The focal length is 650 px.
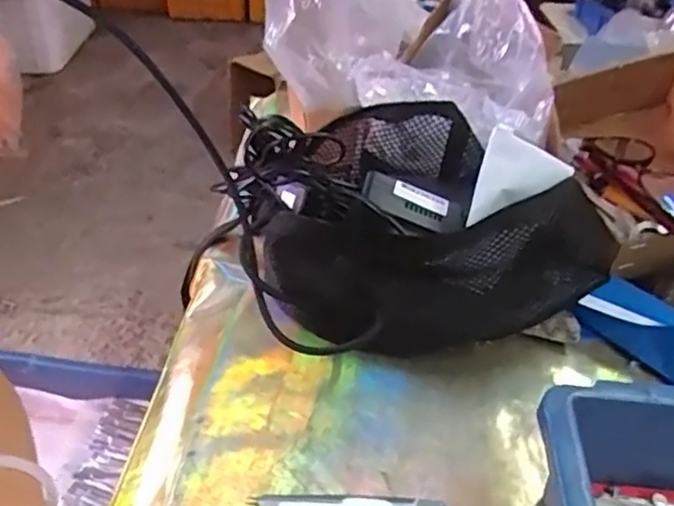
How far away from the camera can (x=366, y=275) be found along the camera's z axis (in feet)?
1.42

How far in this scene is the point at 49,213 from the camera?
5.525ft

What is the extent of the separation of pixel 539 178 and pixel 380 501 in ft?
0.74

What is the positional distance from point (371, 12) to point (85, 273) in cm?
95.0

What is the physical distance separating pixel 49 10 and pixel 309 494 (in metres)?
2.61

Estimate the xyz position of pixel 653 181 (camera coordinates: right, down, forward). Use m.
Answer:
(0.229, -0.051, 0.479)

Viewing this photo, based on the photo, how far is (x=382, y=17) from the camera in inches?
28.97

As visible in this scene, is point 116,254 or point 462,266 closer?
point 462,266

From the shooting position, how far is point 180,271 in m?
1.43

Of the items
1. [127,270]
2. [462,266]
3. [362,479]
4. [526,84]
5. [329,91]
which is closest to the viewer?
[362,479]

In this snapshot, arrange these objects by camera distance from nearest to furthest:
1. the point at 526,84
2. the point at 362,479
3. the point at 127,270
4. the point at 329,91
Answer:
1. the point at 362,479
2. the point at 526,84
3. the point at 329,91
4. the point at 127,270

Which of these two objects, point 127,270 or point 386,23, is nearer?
point 386,23

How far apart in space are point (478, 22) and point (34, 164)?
166.7 centimetres

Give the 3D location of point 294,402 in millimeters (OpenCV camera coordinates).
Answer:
(-28, 97, 413)

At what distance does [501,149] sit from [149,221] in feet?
4.16

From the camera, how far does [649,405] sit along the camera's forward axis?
0.33 metres

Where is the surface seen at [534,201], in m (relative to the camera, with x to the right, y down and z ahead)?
(0.123, -0.032, 0.409)

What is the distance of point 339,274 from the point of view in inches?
17.23

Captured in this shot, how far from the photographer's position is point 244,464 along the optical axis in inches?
14.46

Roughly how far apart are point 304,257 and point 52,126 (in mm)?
1849

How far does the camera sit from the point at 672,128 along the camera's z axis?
0.54 m

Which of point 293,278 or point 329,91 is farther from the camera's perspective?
point 329,91

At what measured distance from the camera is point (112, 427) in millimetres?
678
